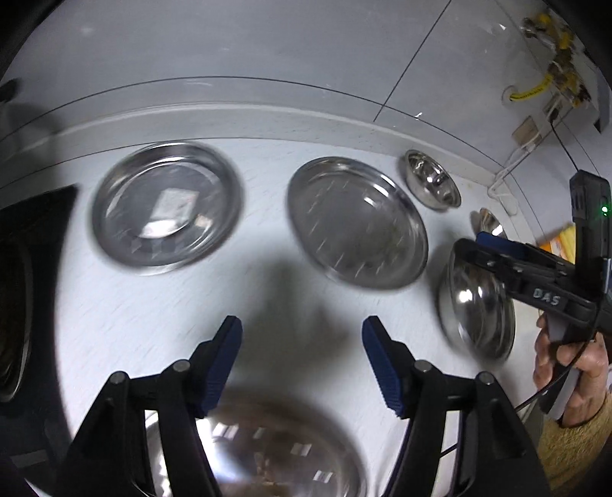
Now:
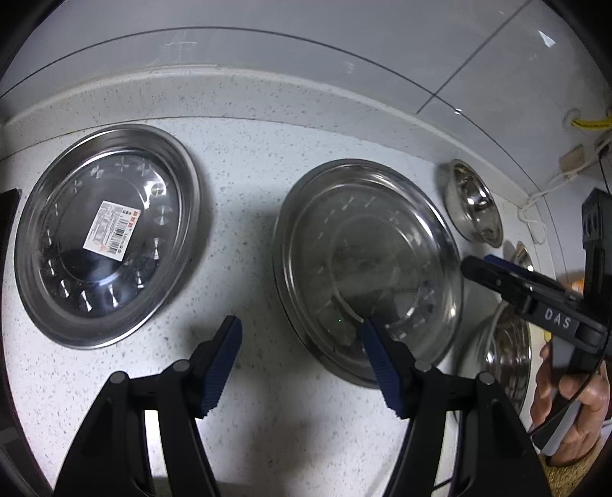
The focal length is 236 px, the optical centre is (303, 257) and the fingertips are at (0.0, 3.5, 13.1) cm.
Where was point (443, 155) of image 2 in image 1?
[401, 149]
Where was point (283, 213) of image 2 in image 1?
[287, 195]
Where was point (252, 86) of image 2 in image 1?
[259, 116]
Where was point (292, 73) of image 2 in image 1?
[285, 104]
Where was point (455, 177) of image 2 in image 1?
[411, 163]
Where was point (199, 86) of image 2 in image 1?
[223, 117]
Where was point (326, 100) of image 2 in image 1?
[308, 121]
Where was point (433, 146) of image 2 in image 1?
[392, 143]
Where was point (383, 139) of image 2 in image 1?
[352, 143]
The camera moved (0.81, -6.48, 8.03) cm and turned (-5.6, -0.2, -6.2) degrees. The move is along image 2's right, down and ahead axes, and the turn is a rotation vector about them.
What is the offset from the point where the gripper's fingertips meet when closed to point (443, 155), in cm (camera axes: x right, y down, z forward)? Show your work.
In image 1: (401, 149)
Lens distortion: too large to triangulate
Estimated depth: about 24.3 cm
Right of the camera: about 18.0 cm
Down from the camera: about -13.2 cm
From the fingertips = (right, down, depth) - fingertips = (18.0, -13.2, 24.3) - (0.0, 3.5, 13.1) = (18.0, -16.7, 11.2) cm
Between the fingers? no
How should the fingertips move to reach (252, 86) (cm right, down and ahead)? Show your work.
In image 1: (259, 116)
Lens distortion: too large to triangulate
Estimated depth: about 14.3 cm
Right of the camera: about -3.9 cm
Down from the camera: about -13.2 cm
From the fingertips = (right, down, depth) - fingertips = (-3.9, -13.2, 14.3) - (0.0, 3.5, 13.1) = (-3.9, -16.7, 1.2) cm
Between the fingers? no
